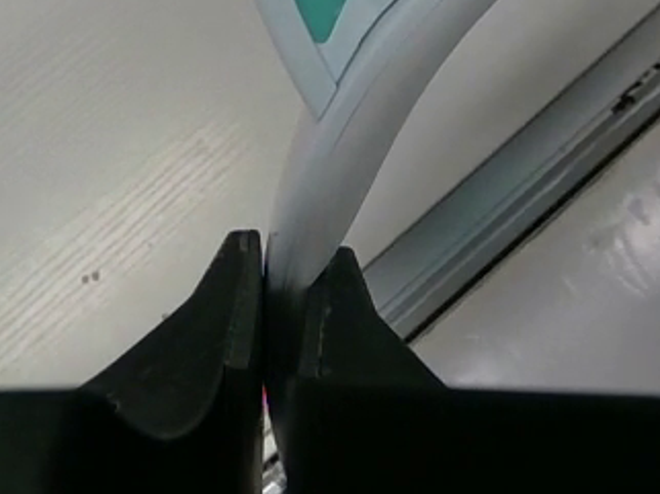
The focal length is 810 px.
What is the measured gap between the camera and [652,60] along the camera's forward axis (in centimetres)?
39.4

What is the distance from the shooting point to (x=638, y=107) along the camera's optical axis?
0.395m

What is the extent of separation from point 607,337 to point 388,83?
32.1 centimetres

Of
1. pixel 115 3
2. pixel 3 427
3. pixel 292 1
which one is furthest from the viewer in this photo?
pixel 115 3

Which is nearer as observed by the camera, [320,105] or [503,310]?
[320,105]

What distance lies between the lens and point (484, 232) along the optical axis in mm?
396

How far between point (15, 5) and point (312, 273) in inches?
12.72

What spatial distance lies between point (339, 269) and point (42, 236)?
29.9 cm

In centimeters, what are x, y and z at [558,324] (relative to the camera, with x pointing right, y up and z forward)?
(11.1, -3.7, 39.5)

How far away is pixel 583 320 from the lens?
0.396 metres

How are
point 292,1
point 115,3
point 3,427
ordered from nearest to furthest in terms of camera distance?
point 3,427, point 292,1, point 115,3

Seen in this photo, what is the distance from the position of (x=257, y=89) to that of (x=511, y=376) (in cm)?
18.5

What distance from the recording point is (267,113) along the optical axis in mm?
388

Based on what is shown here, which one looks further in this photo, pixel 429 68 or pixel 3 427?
pixel 429 68

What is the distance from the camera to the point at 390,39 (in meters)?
0.106

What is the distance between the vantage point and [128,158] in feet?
1.269

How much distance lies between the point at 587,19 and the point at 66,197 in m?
0.270

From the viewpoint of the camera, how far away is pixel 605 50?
15.47 inches

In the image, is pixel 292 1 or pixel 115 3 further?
pixel 115 3

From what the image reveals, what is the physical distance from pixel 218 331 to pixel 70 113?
12.64 inches

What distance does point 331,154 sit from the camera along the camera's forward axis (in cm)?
11.4

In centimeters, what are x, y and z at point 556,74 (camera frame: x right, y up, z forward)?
(11.2, 8.5, 39.3)

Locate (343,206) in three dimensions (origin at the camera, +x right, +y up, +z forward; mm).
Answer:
(2, 6, 118)
